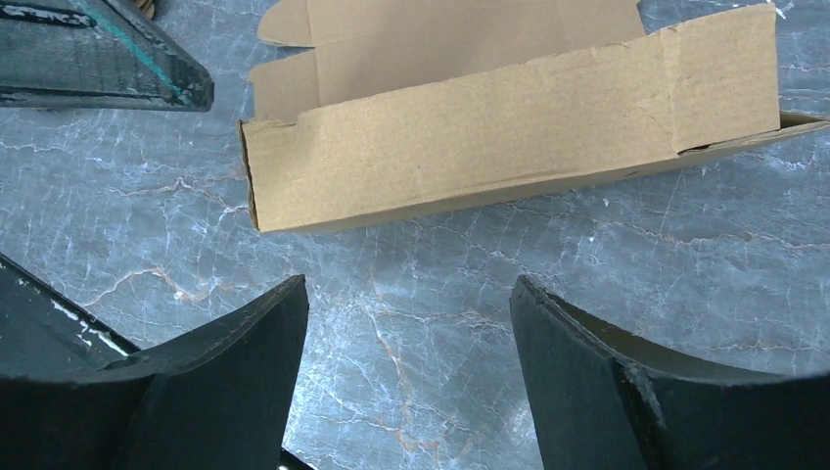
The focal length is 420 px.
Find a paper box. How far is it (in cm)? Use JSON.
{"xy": [471, 103], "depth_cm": 17.4}
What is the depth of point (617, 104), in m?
0.165
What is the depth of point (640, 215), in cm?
24.4
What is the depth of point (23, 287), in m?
0.309
